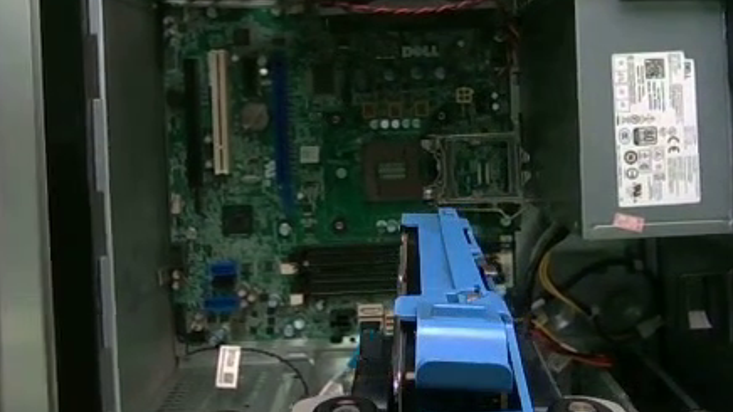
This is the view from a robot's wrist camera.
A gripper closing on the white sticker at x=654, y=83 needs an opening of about 0.041 meters.
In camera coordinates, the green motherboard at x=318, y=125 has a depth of 0.470 meters.
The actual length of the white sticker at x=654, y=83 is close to 0.078 meters.
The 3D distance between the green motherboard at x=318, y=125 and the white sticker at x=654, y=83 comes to 0.233 meters.
